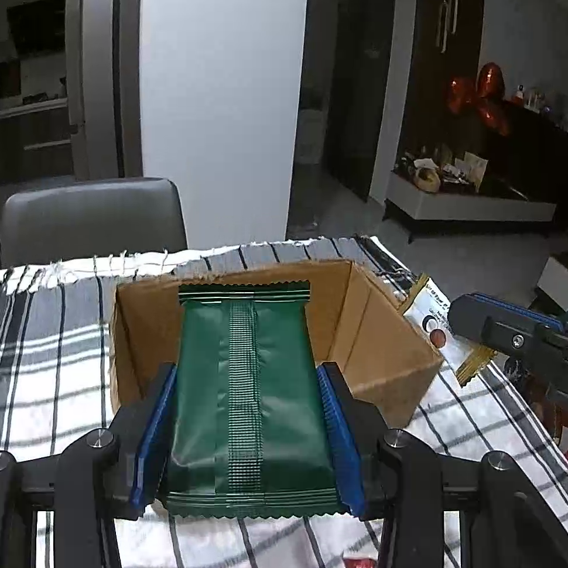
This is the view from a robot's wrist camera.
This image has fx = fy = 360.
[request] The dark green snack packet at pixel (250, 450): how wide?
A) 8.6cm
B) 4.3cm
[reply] B) 4.3cm
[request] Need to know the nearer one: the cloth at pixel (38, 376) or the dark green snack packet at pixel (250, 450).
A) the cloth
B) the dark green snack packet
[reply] B) the dark green snack packet
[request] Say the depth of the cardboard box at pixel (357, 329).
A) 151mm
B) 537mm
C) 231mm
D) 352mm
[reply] D) 352mm
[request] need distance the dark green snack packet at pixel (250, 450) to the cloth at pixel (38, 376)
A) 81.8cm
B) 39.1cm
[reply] B) 39.1cm
